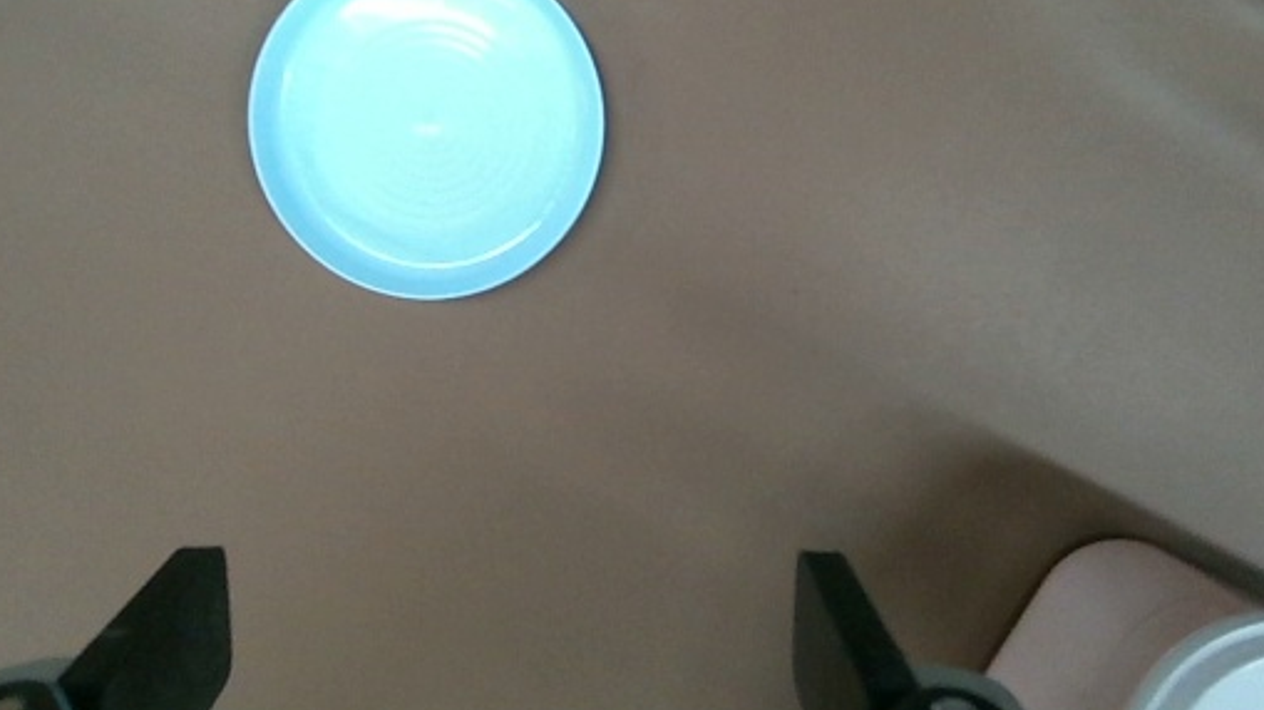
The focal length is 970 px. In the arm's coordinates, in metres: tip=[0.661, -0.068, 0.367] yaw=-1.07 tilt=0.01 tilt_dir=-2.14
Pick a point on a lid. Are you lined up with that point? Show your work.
Lid: pixel (1262, 683)
Spot straight below the gripper: (549, 287)
Offset right in the image ≈ 0.293 m
Offset up in the image ≈ -0.149 m
Image right, in the arm's axes = (cos(yaw), sin(yaw)) = (cos(-1.07), sin(-1.07)) = (0.480, -0.877)
Image up, in the arm's axes = (-sin(yaw), cos(yaw)) = (0.877, 0.480)
Move = offset right · image right + offset up · image up = 0.293 · (0.480, -0.877) + (-0.149) · (0.877, 0.480) = (0.010, -0.328) m
New position = tip + move = (0.661, -0.068) + (0.010, -0.328) = (0.671, -0.396) m
Length of the move = √(0.010² + (-0.328)²) = 0.328 m
Lined up (within 0.02 m)? 0.328 ≥ 0.02, so no
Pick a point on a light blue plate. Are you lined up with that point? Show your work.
Light blue plate: pixel (423, 93)
Spot straight below the gripper: (549, 287)
Offset right in the image ≈ -0.065 m
Offset up in the image ≈ 0.108 m
Image right, in the arm's axes = (cos(yaw), sin(yaw)) = (cos(-1.07), sin(-1.07)) = (0.480, -0.877)
Image up, in the arm's axes = (-sin(yaw), cos(yaw)) = (0.877, 0.480)
Move = offset right · image right + offset up · image up = -0.065 · (0.480, -0.877) + 0.108 · (0.877, 0.480) = (0.064, 0.109) m
New position = tip + move = (0.661, -0.068) + (0.064, 0.109) = (0.725, 0.041) m
Length of the move = √(0.064² + 0.109²) = 0.126 m
Lined up (within 0.02 m)? 0.126 ≥ 0.02, so no
